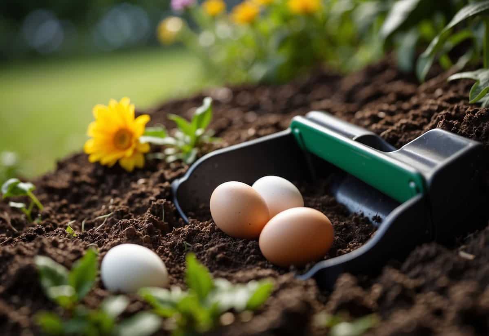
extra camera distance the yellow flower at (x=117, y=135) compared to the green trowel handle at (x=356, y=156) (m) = 0.152
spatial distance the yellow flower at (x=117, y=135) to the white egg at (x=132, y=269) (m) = 0.250
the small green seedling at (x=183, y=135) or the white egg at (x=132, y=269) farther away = small green seedling
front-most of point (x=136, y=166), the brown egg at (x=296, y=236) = brown egg at (x=296, y=236)
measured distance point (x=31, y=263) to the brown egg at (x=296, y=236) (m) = 0.192
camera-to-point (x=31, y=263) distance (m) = 0.536
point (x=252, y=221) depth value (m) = 0.597
